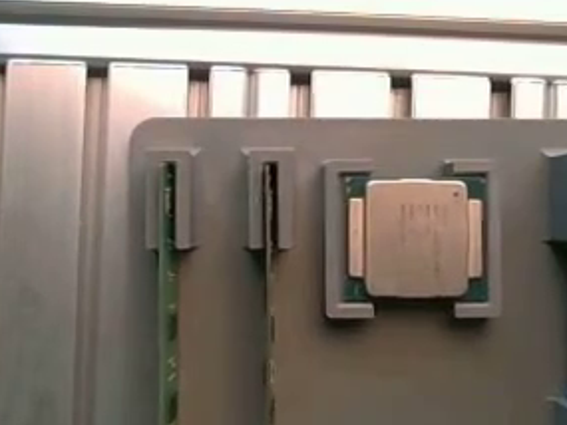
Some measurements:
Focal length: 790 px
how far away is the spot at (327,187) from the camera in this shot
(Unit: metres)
0.291 metres.

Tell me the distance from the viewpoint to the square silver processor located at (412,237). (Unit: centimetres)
28.9 centimetres.

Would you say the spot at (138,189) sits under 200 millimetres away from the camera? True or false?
False.

